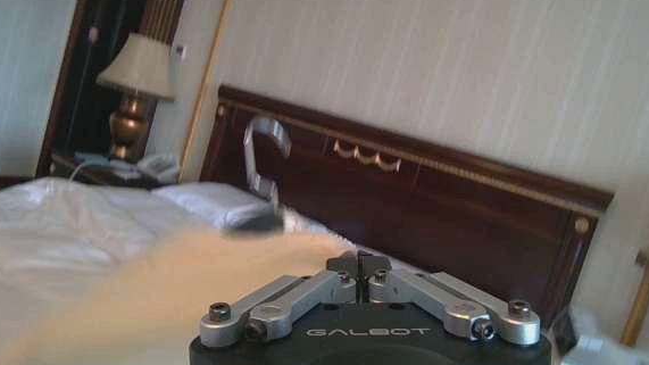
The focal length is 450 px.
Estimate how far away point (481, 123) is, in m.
1.88
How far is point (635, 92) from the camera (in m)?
1.62
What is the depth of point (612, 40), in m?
1.67
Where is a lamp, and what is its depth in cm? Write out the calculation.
Position in the image: (138, 73)
Edges: (110, 129), (162, 42)
Apparent size = sqrt((162 - 110)**2 + (129 - 42)**2) = 101 px
Real size ~ 59.5 cm
Depth = focal length * real size / apparent size = 450 * 59.5 / 101 = 265.1 cm
